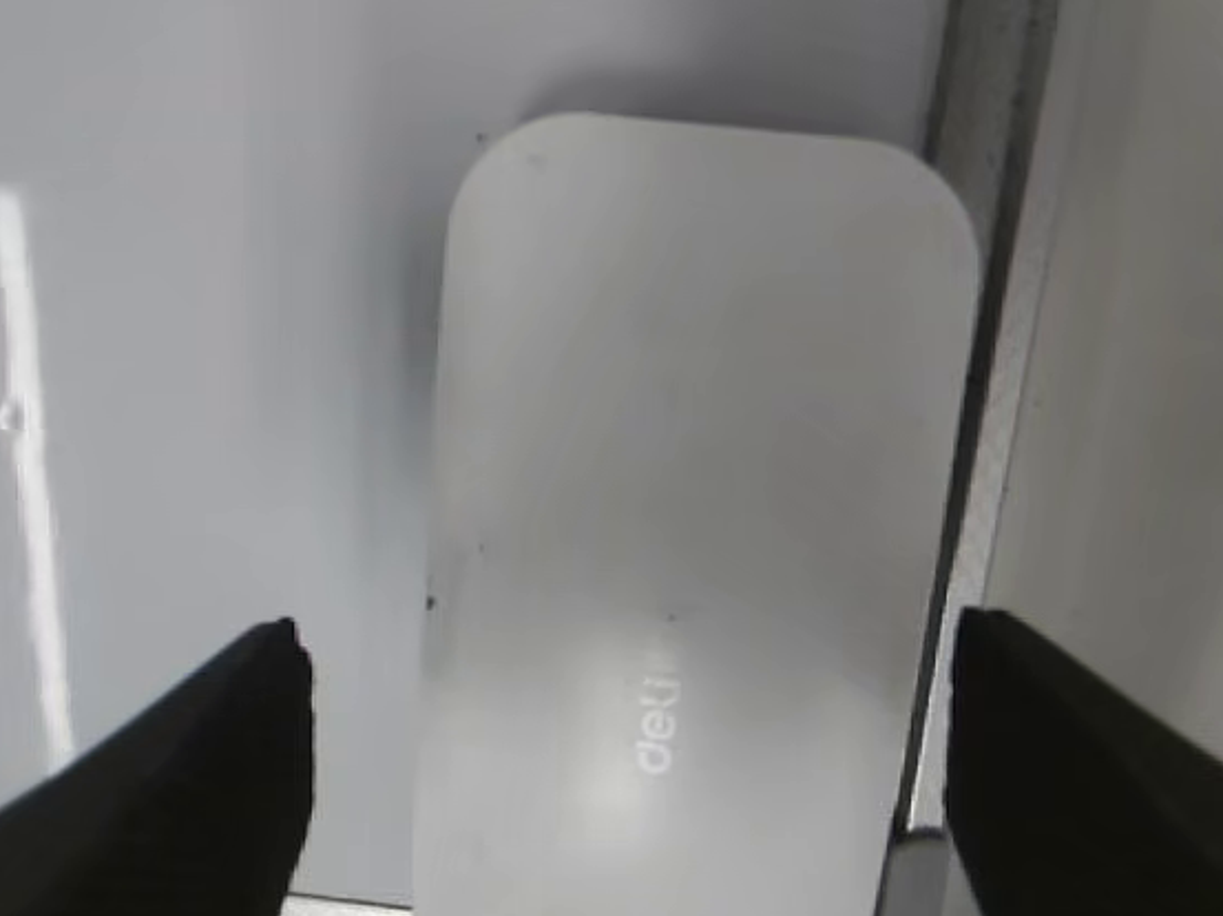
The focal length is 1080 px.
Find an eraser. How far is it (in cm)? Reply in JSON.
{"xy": [686, 611], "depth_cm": 13.8}
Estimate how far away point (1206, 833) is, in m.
0.076
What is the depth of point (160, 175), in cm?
15.9
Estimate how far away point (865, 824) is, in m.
0.143
